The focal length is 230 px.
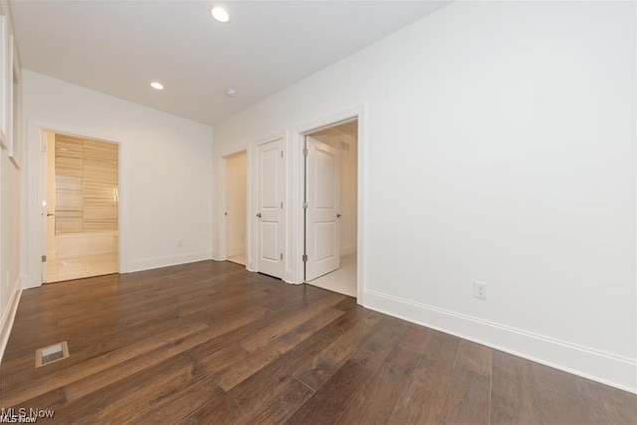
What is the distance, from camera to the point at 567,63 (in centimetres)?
143

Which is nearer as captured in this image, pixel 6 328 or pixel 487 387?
pixel 487 387

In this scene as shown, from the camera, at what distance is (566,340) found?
4.71 ft

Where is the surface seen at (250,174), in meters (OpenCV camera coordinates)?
(-1.07, -0.59, 3.56)

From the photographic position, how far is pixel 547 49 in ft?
4.86

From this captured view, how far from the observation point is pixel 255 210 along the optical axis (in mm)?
3547

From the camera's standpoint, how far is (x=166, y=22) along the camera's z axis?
6.55 ft

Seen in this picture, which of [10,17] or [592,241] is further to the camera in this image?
[10,17]

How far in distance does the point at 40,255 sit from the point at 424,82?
4.73 meters

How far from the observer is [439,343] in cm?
169

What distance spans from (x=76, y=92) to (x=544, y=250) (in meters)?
5.28

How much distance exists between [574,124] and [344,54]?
1.97 m

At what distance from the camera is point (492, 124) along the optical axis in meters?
1.66

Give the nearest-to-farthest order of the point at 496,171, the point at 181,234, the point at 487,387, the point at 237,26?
1. the point at 487,387
2. the point at 496,171
3. the point at 237,26
4. the point at 181,234

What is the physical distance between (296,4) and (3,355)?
320 cm

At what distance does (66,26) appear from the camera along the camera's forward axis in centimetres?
204

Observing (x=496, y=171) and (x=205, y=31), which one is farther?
(x=205, y=31)

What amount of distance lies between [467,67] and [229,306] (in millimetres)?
2931

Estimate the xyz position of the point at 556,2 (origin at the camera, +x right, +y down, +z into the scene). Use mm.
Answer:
(1506, -1328, 1455)

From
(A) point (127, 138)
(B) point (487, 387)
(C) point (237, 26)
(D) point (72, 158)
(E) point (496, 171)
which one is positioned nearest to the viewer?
(B) point (487, 387)

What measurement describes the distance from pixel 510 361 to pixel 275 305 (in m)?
1.88

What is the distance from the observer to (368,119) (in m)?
2.28

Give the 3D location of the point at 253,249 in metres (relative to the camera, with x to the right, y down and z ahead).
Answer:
(-1.03, 0.58, 3.60)
